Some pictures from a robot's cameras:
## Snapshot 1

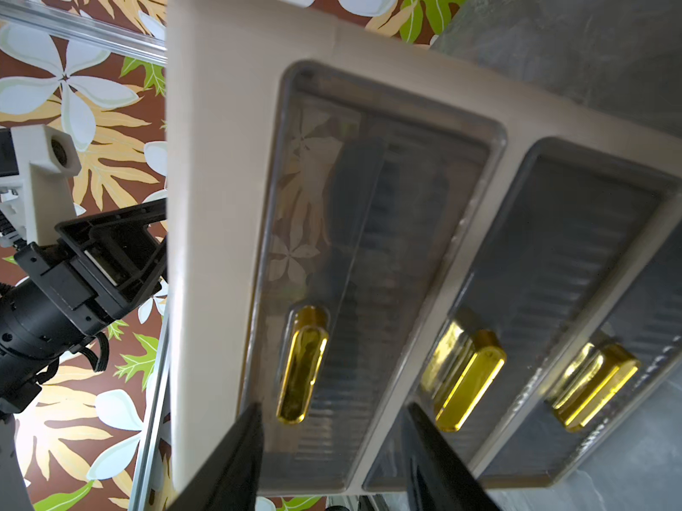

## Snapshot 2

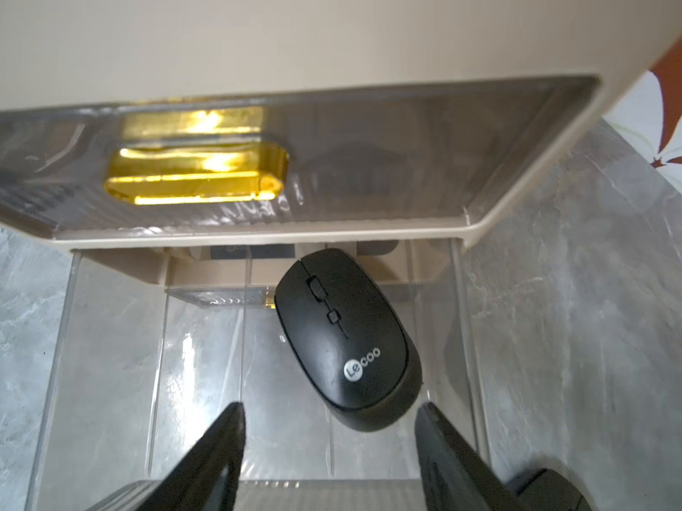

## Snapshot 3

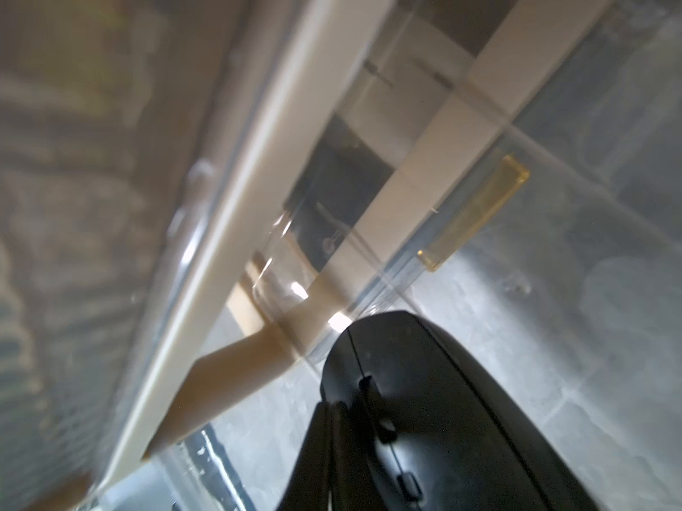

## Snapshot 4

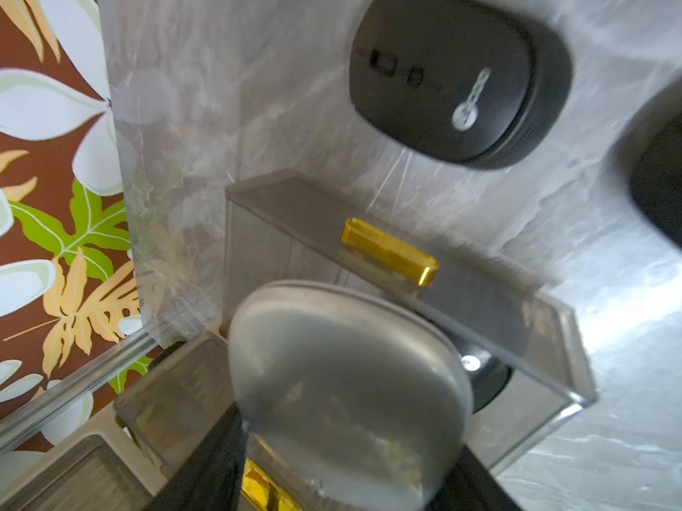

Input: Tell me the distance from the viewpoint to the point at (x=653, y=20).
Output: 109 mm.
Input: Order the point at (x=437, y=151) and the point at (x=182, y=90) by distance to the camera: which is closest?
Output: The point at (x=437, y=151).
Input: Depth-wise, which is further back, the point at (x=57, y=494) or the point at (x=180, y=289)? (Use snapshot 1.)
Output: The point at (x=57, y=494).
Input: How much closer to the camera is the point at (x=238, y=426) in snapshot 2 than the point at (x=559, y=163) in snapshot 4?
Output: 52 mm.
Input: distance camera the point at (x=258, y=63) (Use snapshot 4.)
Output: 193 mm.
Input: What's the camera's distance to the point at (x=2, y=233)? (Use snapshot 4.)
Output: 301 mm.
